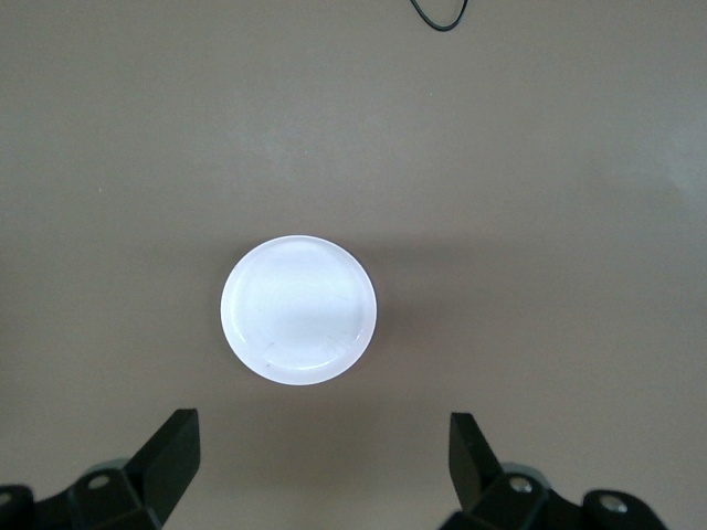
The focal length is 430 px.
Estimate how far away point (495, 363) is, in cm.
55.6
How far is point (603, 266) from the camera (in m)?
0.543
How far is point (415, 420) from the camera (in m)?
0.561
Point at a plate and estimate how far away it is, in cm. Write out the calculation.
Position in the image: (298, 300)
Edges: (221, 310), (376, 310)
Size in pixels = 376 − 221 = 155 px
Physical size ≈ 18.5 cm
Depth = focal length × physical size / size in pixels = 430 × 18.5 / 155 = 51.3 cm
